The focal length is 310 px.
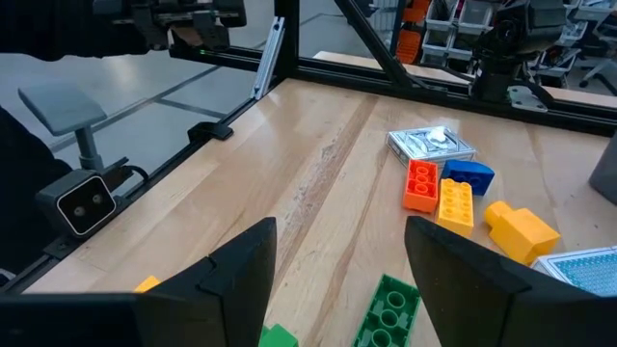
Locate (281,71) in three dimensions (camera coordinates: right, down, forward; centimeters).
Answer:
(-5.5, -19.7, 59.6)

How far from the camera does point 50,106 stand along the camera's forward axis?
1.510 feet

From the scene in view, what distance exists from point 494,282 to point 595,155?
51.1cm

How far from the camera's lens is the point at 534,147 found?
43.7 cm

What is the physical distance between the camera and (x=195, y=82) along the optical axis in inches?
100.73

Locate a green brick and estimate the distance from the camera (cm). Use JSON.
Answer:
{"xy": [391, 308], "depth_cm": 22.2}

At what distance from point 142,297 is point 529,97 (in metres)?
0.616

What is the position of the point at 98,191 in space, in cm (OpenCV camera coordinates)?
(-19.4, 1.5, 28.5)

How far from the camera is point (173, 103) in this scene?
2250 mm

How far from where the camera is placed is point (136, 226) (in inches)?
11.82

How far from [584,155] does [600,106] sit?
14.3 centimetres

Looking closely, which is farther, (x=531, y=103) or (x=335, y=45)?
(x=335, y=45)

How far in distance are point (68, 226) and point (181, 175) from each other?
12.2 cm

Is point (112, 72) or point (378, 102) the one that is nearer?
point (378, 102)

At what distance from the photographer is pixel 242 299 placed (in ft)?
0.230

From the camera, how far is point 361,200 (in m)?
0.341

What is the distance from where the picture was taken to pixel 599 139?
0.460 m

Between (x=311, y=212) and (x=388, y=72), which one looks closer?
(x=311, y=212)
